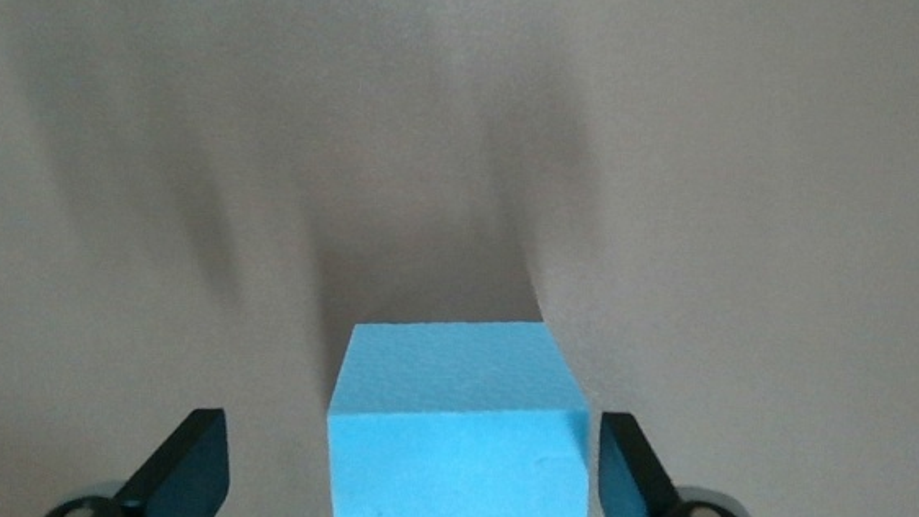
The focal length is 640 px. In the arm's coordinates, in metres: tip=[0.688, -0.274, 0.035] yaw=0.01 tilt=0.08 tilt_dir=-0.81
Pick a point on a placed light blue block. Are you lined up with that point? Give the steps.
Placed light blue block: at (460, 419)
Going straight down, the gripper lands at: (413, 452)
Gap right in the image ~ 0.011 m
Gap up in the image ~ 0.019 m
Image right, in the arm's axes = (cos(yaw), sin(yaw)) = (cos(0.01), sin(0.01)) = (1.000, 0.010)
Image up, in the arm's axes = (-sin(yaw), cos(yaw)) = (-0.010, 1.000)
Move = gap right * image right + gap up * image up = 0.011 * (1.000, 0.010) + 0.019 * (-0.010, 1.000) = (0.011, 0.019) m
Target = tip + move = (0.688, -0.274) + (0.011, 0.019) = (0.699, -0.255) m
Length of the move = sqrt(0.011**2 + 0.019**2) = 0.022 m
Lined up (within 0.02 m)? 0.022 >= 0.02, so no
